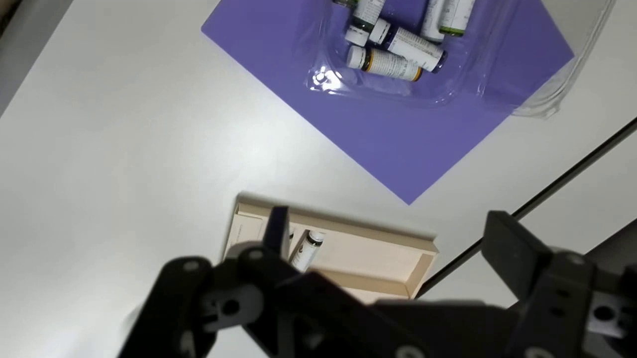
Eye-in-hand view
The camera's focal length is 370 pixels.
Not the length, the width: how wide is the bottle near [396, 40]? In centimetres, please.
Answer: approximately 2.3 cm
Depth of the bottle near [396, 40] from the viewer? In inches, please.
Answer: approximately 14.1 in
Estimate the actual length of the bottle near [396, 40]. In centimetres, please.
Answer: approximately 7.8 cm
